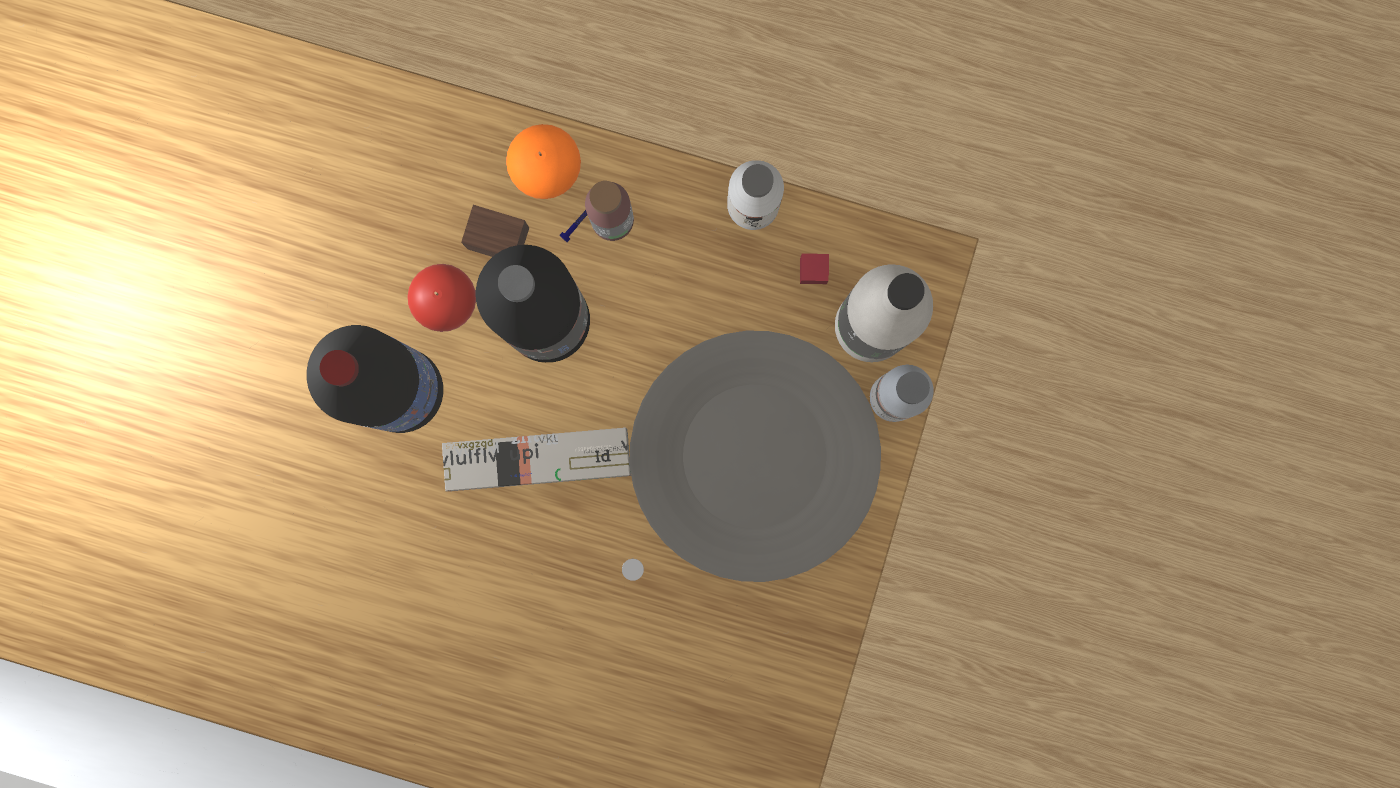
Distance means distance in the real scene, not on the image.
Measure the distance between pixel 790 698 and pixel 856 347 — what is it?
1.198 ft

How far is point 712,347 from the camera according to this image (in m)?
1.752

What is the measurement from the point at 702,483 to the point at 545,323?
314 mm

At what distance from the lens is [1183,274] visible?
104.36 inches

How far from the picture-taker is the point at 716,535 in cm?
175.2

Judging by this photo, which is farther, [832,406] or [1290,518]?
[1290,518]

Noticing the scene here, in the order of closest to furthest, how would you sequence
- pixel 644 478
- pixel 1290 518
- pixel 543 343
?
pixel 543 343, pixel 644 478, pixel 1290 518

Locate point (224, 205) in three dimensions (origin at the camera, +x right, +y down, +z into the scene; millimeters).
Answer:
(-491, -194, 1781)

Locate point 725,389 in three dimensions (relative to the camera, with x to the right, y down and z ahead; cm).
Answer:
(2.6, -0.5, 176.5)

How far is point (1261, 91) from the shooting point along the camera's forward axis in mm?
2668

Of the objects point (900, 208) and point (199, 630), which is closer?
point (199, 630)

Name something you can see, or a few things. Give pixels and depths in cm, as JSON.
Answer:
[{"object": "bottle", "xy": [883, 313], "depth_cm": 154.1}, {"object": "cube", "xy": [814, 268], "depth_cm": 174.9}]

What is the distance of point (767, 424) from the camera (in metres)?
1.764

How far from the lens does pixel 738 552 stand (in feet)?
5.732

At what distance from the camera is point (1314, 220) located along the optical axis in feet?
8.714

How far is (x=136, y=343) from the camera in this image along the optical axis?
1.772 meters

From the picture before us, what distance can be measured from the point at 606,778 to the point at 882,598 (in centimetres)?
95.4

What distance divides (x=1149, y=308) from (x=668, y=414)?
1157 millimetres
